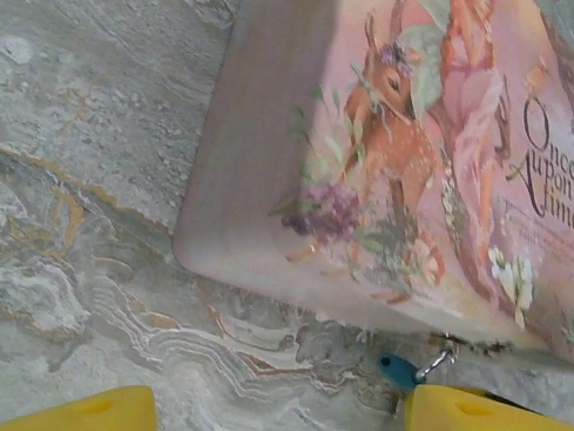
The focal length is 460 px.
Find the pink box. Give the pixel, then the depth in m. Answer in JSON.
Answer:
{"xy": [424, 132], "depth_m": 0.167}

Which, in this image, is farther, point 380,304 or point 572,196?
point 572,196

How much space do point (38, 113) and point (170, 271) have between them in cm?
7.8

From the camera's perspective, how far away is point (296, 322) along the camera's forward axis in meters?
0.226

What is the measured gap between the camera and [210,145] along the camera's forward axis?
0.195 meters

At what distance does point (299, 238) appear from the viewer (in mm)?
125

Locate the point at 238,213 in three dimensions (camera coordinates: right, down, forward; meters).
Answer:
(-0.016, -0.001, 0.148)

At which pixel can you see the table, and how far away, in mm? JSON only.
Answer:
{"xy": [36, 190], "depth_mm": 164}

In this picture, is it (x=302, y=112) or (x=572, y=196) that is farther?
(x=572, y=196)

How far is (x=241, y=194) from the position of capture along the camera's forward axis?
0.151m

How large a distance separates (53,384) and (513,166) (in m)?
0.206

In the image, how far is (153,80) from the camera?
0.200 meters

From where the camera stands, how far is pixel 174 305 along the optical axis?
18.8 centimetres

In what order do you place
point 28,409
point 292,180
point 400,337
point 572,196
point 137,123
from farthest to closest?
point 400,337 > point 572,196 > point 137,123 > point 28,409 > point 292,180

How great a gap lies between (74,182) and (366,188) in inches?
4.30

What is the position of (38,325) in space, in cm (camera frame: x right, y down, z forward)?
(-8.7, 3.9, 15.7)

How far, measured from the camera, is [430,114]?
170mm

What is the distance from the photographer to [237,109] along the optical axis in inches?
7.24

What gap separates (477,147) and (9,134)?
177 mm
